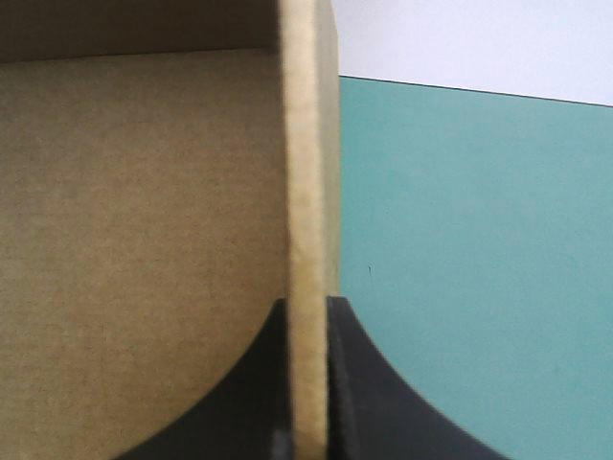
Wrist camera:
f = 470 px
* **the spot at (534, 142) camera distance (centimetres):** 47
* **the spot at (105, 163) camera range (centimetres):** 16
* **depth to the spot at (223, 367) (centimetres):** 16
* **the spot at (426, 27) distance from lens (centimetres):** 52
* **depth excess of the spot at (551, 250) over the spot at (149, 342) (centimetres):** 27
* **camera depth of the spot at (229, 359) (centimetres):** 16
